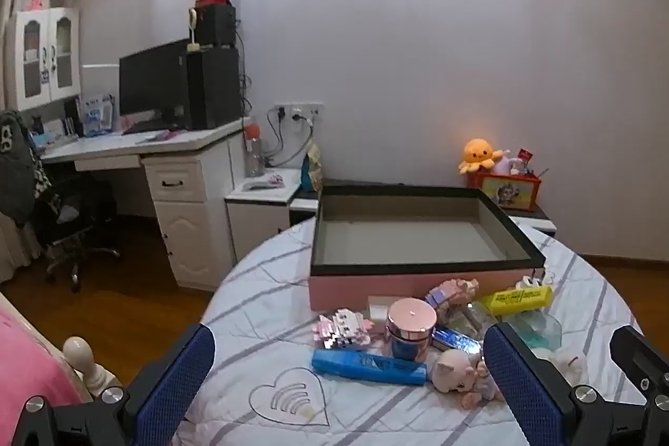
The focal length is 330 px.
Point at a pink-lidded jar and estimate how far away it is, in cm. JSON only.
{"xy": [410, 318], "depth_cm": 27.2}
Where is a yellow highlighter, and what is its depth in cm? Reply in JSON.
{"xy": [507, 302], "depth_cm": 30.2}
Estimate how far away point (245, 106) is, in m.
1.536
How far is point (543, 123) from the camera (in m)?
1.340
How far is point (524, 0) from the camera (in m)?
1.078
